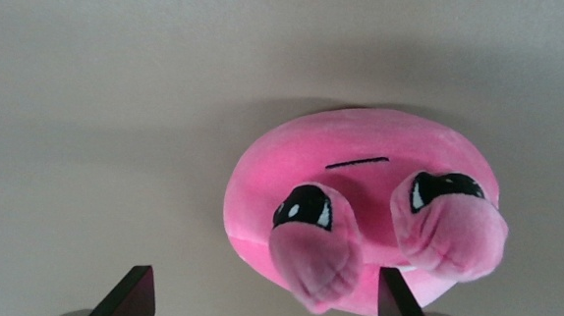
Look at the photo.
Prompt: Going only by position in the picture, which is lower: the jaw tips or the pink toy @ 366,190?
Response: the jaw tips

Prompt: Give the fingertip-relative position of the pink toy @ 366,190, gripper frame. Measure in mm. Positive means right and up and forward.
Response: (+49, +37, +31)

